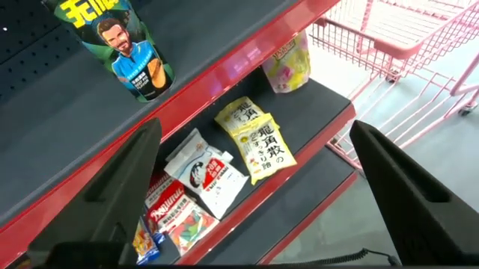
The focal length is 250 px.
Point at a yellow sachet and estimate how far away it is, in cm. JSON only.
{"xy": [266, 155], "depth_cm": 67.7}
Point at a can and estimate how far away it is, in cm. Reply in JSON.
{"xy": [103, 22], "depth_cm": 24.6}
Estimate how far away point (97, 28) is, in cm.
24.8
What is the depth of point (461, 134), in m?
1.09
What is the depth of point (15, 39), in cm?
42.9
